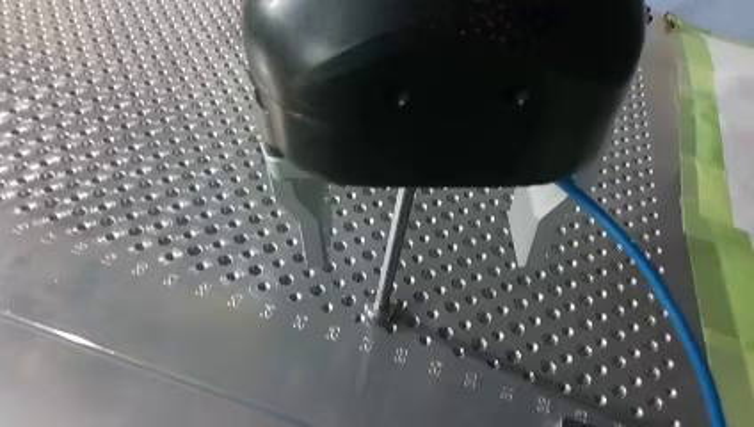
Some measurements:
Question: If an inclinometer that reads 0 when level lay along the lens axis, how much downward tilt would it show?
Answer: Approximately 42 deg.

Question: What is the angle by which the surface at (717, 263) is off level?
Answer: Approximately 1 deg.

